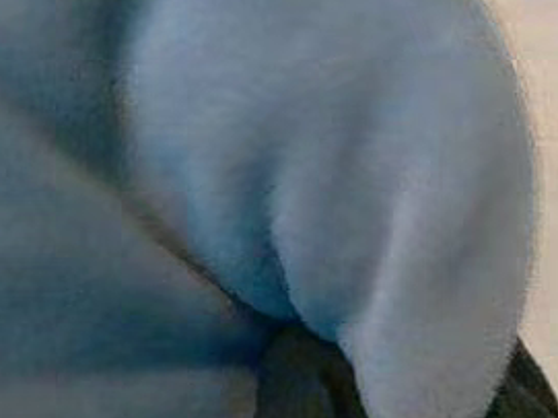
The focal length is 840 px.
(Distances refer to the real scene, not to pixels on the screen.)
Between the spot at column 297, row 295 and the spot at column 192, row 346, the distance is 1.5 centimetres.
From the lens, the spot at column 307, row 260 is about 7.9 centimetres away.
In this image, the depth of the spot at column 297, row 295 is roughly 8.0 centimetres.
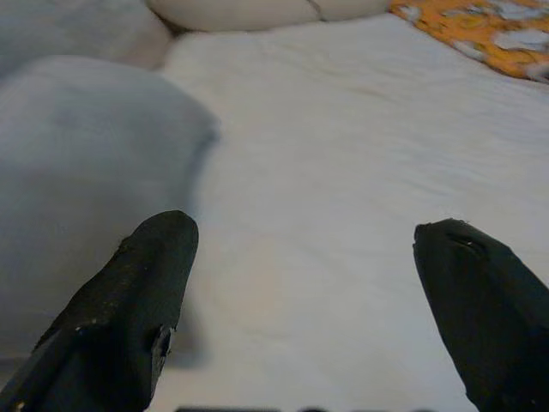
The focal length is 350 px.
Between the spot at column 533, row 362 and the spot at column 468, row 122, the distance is 58.9 centimetres.
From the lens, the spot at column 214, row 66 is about 81.5 centimetres away.
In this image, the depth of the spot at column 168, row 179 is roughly 31.4 centimetres.
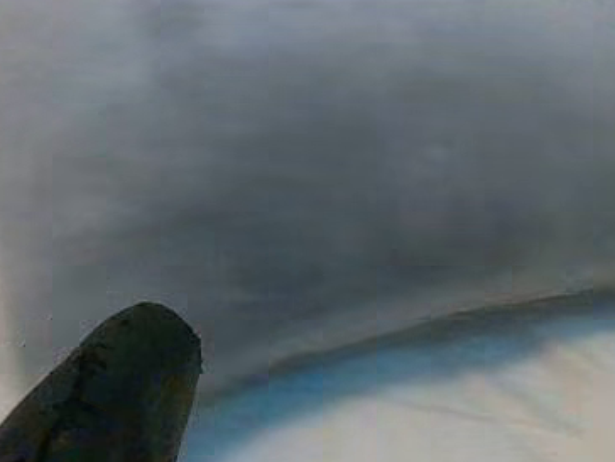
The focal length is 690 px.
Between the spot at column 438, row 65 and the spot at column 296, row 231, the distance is 9.5 centimetres.
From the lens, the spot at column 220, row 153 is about 24.5 centimetres away.
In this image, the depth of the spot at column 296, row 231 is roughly 24.4 centimetres.
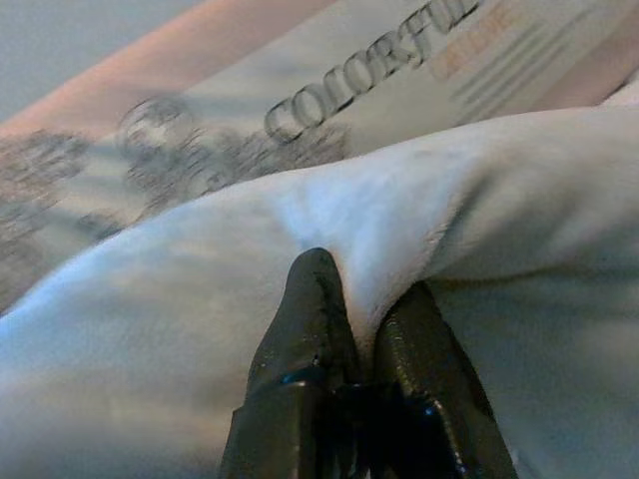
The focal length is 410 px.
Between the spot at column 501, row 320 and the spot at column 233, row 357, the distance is 6.0 centimetres.
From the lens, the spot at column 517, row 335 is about 9.3 centimetres away.
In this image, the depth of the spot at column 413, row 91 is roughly 61.6 centimetres.
